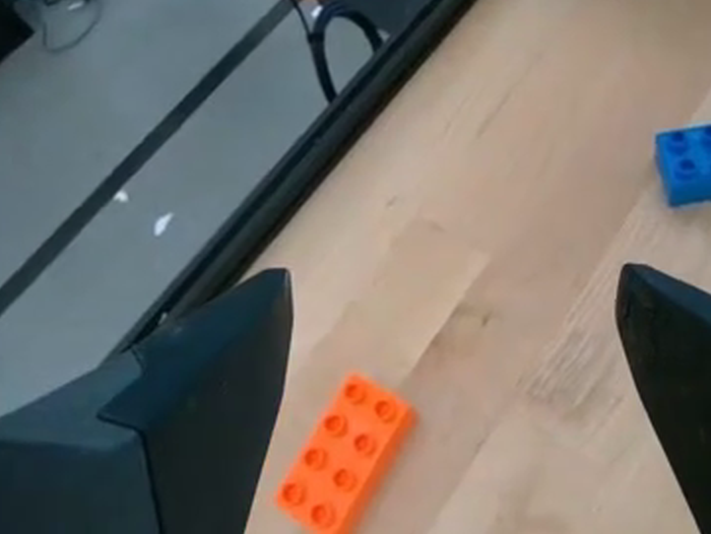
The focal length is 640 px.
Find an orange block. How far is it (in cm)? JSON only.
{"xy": [343, 454], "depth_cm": 26.8}
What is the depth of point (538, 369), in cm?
28.4
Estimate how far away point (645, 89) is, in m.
0.35
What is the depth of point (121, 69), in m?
1.90
